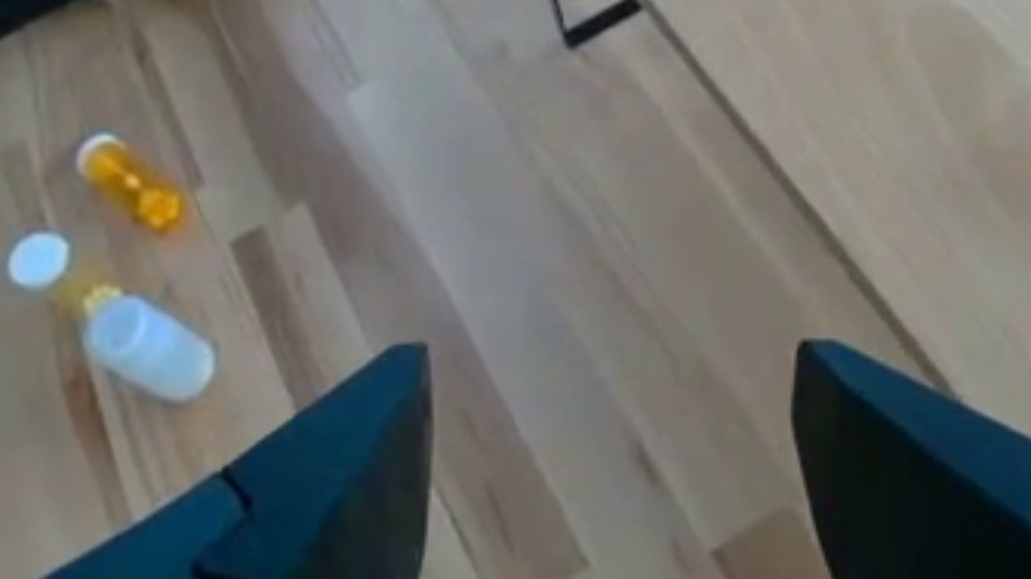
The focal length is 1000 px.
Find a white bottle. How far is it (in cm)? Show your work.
Location: (140, 343)
Edges: (129, 380), (168, 318)
Apparent size = sqrt((168 - 129)^2 + (380 - 318)^2) = 73 px
Physical size: about 3.2 cm
Distance from the camera = focal length * physical size / apparent size = 1000 * 3.2 / 73 = 43.8 cm
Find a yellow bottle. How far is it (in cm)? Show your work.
Location: (115, 167)
Edges: (83, 143), (177, 223)
Apparent size = sqrt((177 - 83)^2 + (223 - 143)^2) = 123 px
Physical size: about 6.7 cm
Distance from the camera = focal length * physical size / apparent size = 1000 * 6.7 / 123 = 54.5 cm
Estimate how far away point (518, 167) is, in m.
0.503
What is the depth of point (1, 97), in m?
0.595
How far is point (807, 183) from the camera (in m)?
0.305
